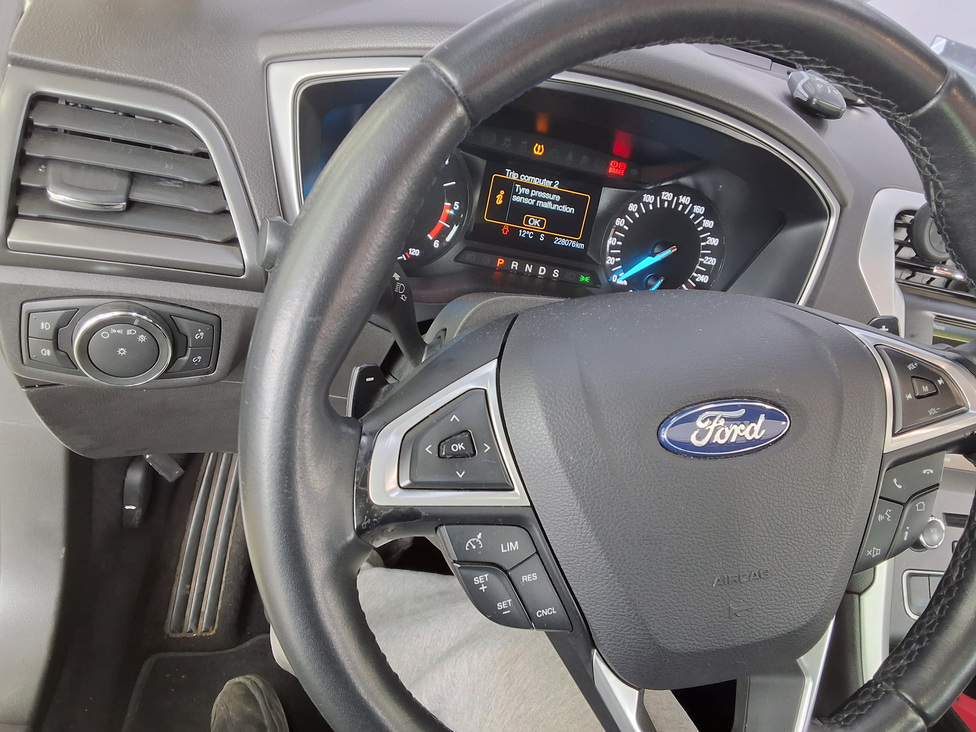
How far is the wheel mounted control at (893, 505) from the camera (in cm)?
36.3
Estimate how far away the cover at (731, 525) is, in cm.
34.3
